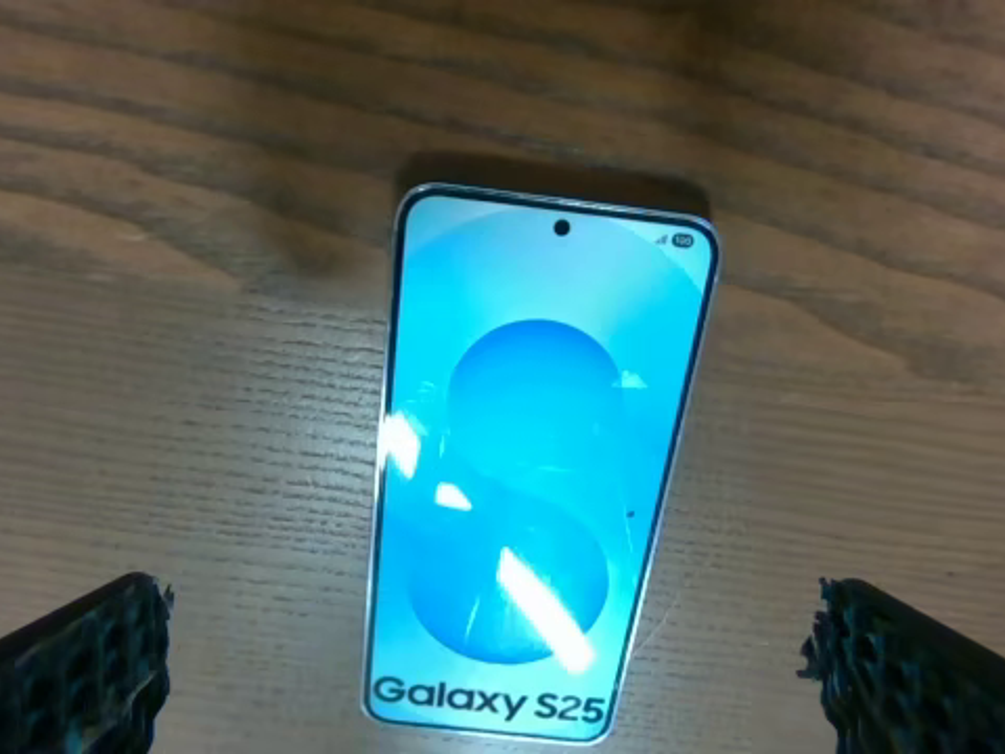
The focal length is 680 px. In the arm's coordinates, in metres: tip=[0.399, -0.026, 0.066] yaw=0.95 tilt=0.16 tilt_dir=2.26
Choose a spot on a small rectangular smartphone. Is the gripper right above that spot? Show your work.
Small rectangular smartphone: at (551, 290)
Spot straight below the gripper: (473, 437)
Gap right in the image ~ 0.017 m
Gap up in the image ~ 0.035 m
Image right, in the arm's axes = (cos(yaw), sin(yaw)) = (cos(0.95), sin(0.95)) = (0.582, 0.813)
Image up, in the arm's axes = (-sin(yaw), cos(yaw)) = (-0.813, 0.582)
Move = gap right * image right + gap up * image up = 0.017 * (0.582, 0.813) + 0.035 * (-0.813, 0.582) = (-0.019, 0.034) m
Goal = tip + move = (0.399, -0.026) + (-0.019, 0.034) = (0.380, 0.008) m
Distance to move = sqrt((-0.019)**2 + 0.034**2) = 0.039 m
Lined up (within 0.02 m)? 0.039 >= 0.02, so no
